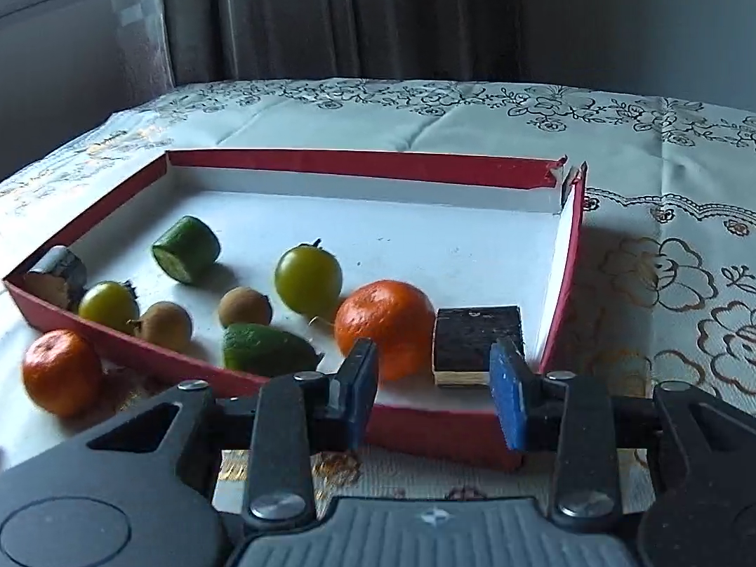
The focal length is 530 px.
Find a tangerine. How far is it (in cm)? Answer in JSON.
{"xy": [393, 314], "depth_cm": 20.8}
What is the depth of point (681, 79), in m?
1.014
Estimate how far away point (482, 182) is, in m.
0.331
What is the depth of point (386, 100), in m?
0.563
